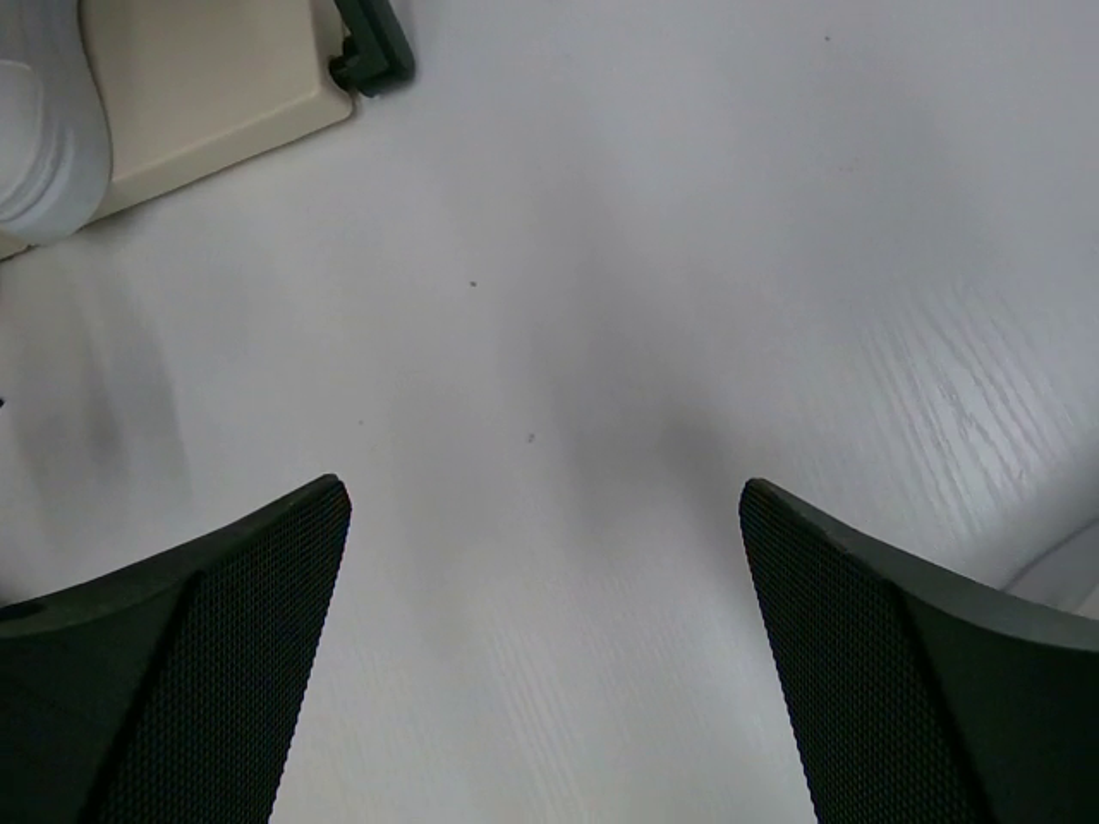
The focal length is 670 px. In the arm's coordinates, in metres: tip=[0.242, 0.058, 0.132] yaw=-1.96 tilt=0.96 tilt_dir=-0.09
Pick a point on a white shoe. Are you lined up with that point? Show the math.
White shoe: at (55, 141)
Going straight down, the gripper lands at: (661, 465)
Error right in the picture ≈ -0.273 m
Error up in the picture ≈ 0.145 m
Picture right, in the arm's axes = (cos(yaw), sin(yaw)) = (cos(-1.96), sin(-1.96)) = (-0.379, -0.925)
Picture up, in the arm's axes = (-sin(yaw), cos(yaw)) = (0.925, -0.379)
Move = error right × picture right + error up × picture up = -0.273 × (-0.379, -0.925) + 0.145 × (0.925, -0.379) = (0.238, 0.198) m
Goal = tip + move = (0.242, 0.058) + (0.238, 0.198) = (0.480, 0.256) m
Length of the move = √(0.238² + 0.198²) = 0.310 m
Lined up (within 0.02 m)? 0.310 ≥ 0.02, so no
